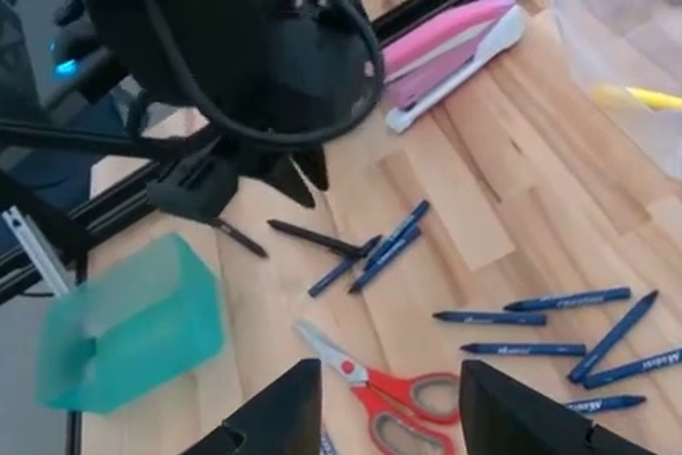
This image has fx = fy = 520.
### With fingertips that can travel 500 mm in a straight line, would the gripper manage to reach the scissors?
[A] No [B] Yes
B

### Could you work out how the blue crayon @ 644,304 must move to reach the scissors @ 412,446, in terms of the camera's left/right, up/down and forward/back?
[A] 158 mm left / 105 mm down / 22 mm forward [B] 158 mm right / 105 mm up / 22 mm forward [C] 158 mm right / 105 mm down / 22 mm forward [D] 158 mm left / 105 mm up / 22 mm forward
A

